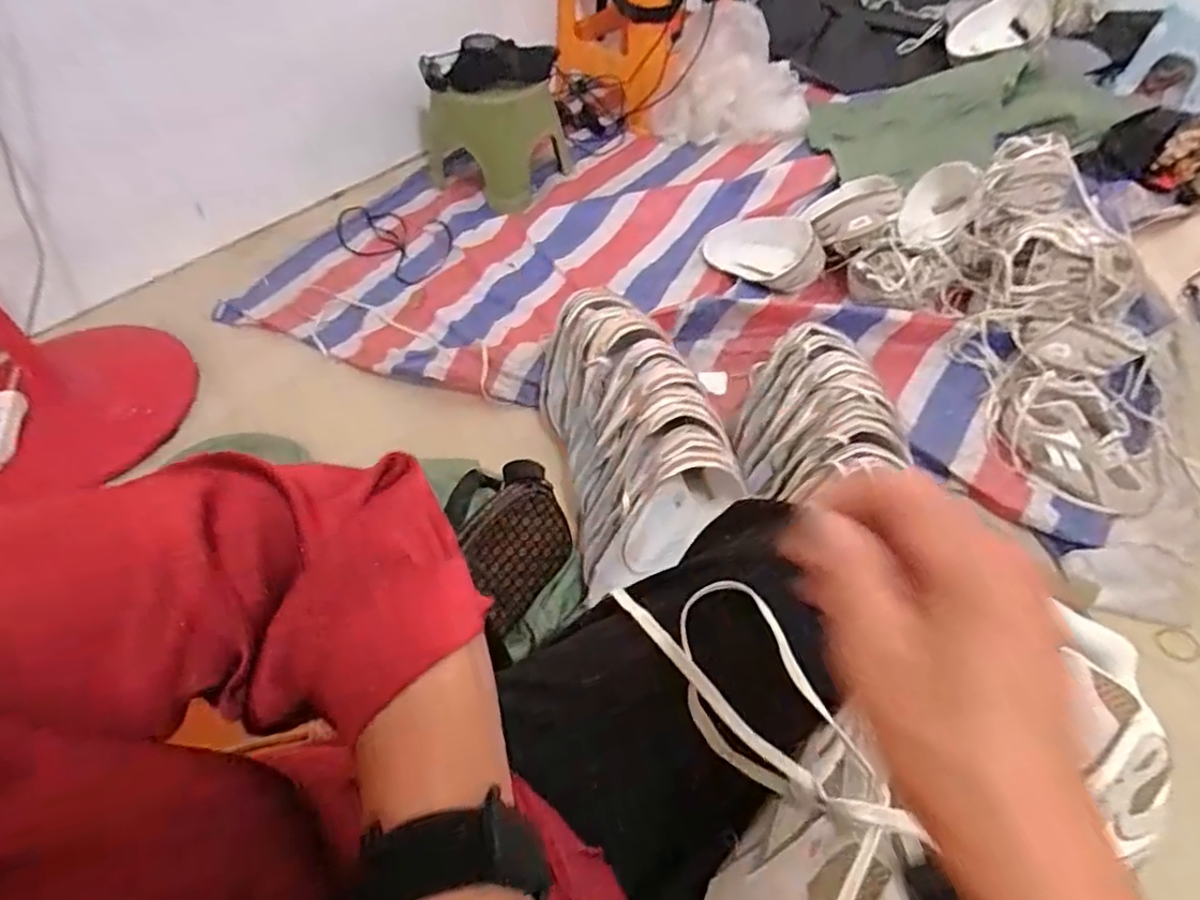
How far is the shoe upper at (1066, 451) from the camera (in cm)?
97.7
